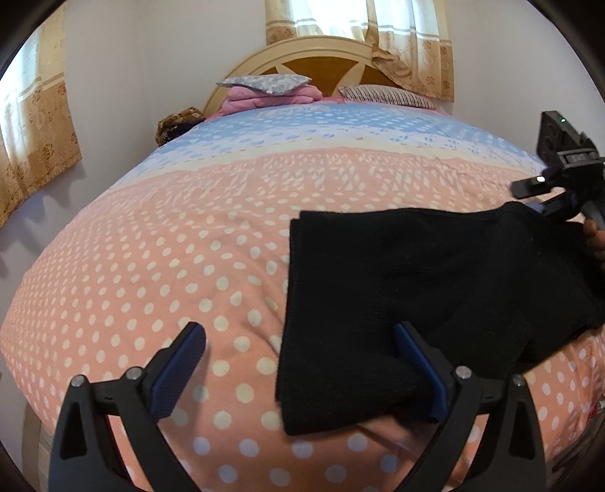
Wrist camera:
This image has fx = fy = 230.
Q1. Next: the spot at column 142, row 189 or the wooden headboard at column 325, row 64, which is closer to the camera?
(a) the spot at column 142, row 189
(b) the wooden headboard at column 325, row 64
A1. a

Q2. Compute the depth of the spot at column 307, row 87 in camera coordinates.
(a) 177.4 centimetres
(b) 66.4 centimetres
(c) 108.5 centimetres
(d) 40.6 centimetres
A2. c

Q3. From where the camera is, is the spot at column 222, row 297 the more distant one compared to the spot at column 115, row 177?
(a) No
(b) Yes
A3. a

